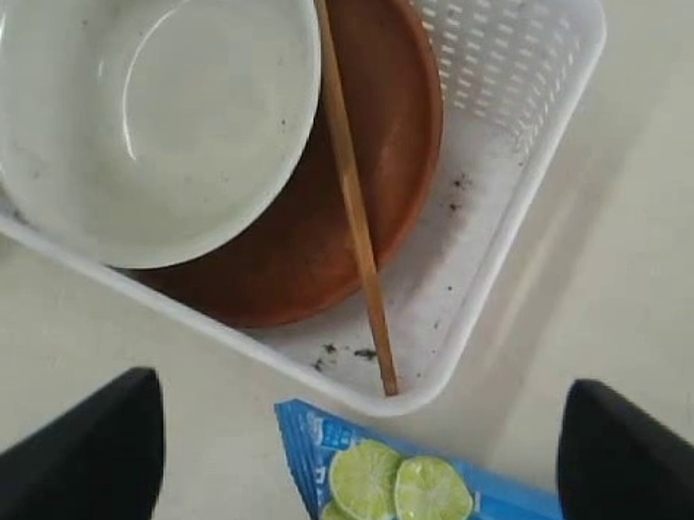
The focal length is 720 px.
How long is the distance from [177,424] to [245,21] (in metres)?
0.16

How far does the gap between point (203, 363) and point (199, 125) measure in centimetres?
9.4

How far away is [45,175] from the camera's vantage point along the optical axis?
25.4 centimetres

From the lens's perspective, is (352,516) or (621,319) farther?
(621,319)

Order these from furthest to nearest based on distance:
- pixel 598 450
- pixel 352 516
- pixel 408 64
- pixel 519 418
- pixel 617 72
pixel 617 72 → pixel 519 418 → pixel 408 64 → pixel 352 516 → pixel 598 450

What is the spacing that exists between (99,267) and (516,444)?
6.38 inches

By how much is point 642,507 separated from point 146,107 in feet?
0.77

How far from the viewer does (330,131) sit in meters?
0.25

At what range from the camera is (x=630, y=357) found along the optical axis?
0.28m

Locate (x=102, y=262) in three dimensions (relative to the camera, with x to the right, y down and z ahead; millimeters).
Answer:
(-78, 1, 229)

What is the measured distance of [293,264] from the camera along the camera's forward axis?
0.865 feet

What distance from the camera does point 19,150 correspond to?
0.25 m

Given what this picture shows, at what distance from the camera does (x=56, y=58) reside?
0.26m

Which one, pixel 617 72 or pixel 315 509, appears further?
pixel 617 72

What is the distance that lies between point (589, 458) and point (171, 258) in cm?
15.7

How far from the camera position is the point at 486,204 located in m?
0.29

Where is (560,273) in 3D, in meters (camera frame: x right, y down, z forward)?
(0.085, 0.005, 0.289)

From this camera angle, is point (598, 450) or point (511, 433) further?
point (511, 433)

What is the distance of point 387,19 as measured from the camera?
24.9 centimetres

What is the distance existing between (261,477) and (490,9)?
7.34 inches

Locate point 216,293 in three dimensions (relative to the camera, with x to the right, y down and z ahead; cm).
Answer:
(-4.8, 1.2, 26.5)

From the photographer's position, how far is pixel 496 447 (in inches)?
10.63

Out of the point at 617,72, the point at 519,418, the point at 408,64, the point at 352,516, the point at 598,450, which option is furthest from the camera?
the point at 617,72
